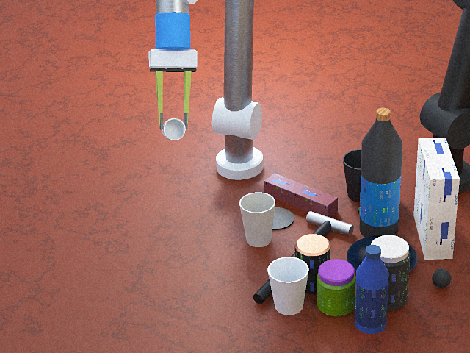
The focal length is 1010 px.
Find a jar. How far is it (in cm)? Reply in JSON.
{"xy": [335, 287], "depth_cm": 203.0}
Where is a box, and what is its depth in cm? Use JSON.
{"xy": [435, 198], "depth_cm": 212.6}
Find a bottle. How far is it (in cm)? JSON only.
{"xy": [380, 178], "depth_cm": 218.7}
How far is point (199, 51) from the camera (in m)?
3.125
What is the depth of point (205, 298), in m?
2.142
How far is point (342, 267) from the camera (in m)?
2.056
